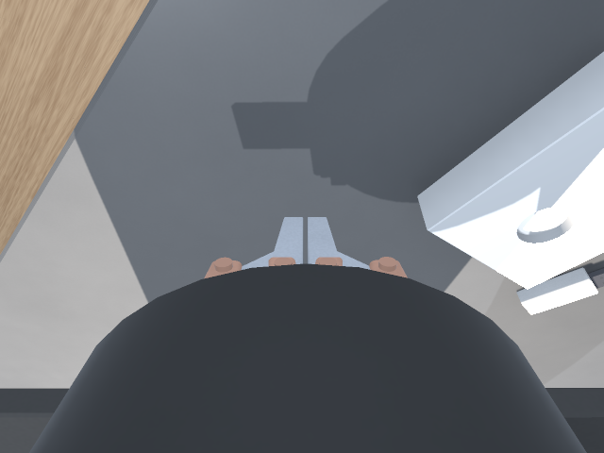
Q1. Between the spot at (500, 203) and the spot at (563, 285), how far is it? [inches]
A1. 4 in

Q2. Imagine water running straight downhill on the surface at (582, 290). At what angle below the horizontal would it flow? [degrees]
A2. 1°

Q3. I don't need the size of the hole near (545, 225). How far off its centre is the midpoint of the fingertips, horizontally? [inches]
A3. 4 in

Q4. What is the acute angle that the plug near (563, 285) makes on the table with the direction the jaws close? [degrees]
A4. 41°

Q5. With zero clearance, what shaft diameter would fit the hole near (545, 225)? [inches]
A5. 1 in

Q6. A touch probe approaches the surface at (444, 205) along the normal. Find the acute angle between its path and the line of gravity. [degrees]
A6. 90°

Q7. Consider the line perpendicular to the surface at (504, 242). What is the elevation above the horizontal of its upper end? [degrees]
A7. 90°

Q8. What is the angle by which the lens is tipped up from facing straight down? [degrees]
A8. 47°

